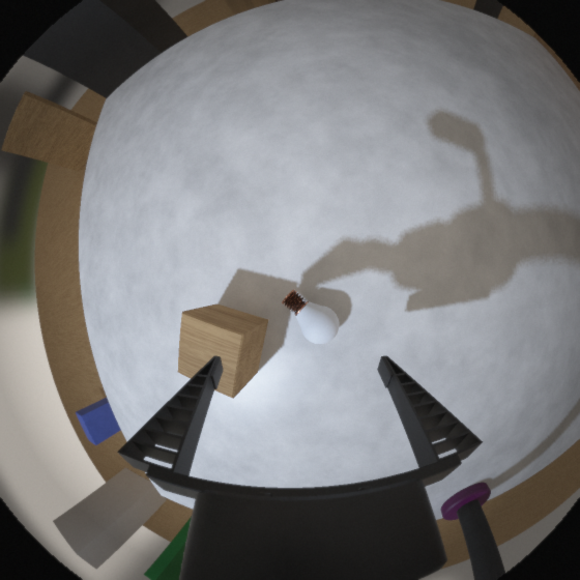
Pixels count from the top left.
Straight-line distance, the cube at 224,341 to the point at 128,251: 22.8 centimeters.
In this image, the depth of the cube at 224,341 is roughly 16.0 centimeters.
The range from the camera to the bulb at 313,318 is 17.3 centimeters.
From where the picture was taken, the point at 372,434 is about 19.6 centimeters away.
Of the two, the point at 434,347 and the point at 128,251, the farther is the point at 128,251.
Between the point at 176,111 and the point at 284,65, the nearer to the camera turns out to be the point at 284,65.
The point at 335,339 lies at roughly 20.0 centimeters from the camera.
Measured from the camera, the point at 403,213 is 17.8 centimeters away.
